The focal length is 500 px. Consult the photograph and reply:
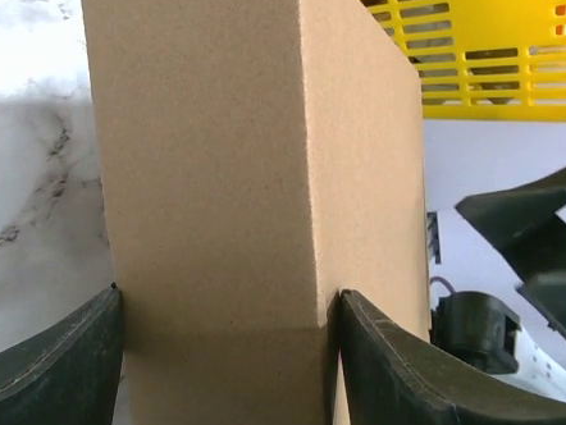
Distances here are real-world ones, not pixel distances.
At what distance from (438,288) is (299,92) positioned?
81.1 centimetres

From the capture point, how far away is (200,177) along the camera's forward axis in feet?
0.39

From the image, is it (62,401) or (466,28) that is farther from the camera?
(466,28)

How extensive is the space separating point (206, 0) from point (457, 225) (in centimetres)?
77.9

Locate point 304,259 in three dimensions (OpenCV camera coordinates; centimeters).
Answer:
(0.5, 1.1, 11.5)

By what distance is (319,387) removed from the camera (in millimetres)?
117

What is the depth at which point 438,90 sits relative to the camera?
19.08 inches

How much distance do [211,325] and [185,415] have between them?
0.03m

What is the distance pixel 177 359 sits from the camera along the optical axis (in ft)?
0.42

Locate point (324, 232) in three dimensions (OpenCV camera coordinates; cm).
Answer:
(1.0, 0.5, 11.9)

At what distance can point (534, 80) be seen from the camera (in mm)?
439

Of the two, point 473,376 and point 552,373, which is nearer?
point 473,376

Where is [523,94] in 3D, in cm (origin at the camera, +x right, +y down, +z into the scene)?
(20.8, -10.3, 45.1)

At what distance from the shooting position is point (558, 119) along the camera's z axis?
451 millimetres

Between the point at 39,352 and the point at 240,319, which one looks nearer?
the point at 39,352

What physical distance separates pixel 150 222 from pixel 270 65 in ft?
0.16

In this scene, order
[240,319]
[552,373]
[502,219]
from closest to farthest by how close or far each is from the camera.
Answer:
1. [240,319]
2. [502,219]
3. [552,373]

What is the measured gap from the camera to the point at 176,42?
11.8 cm

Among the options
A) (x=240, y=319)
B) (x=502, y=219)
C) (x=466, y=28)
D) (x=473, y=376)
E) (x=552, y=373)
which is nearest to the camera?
(x=473, y=376)

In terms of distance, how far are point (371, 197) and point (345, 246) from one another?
0.04 meters

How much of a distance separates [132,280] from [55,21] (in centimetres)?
15.4

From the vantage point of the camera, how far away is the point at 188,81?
11.8 cm

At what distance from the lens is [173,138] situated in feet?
0.40
